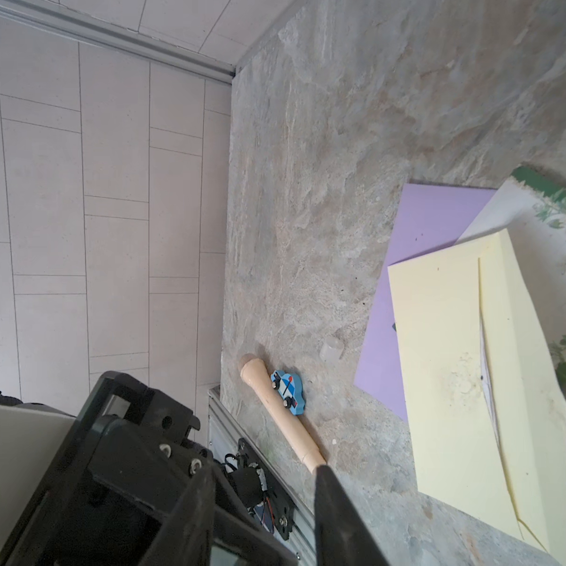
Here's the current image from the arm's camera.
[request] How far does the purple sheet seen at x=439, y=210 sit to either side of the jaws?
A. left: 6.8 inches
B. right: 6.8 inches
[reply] B
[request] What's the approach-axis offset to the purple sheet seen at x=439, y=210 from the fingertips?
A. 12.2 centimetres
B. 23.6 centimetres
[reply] B
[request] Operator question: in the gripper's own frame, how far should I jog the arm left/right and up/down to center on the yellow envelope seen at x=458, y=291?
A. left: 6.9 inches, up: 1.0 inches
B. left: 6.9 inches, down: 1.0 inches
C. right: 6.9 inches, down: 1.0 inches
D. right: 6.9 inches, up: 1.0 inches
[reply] C
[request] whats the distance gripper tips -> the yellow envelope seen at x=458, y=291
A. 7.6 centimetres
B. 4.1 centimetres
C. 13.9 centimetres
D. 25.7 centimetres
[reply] D
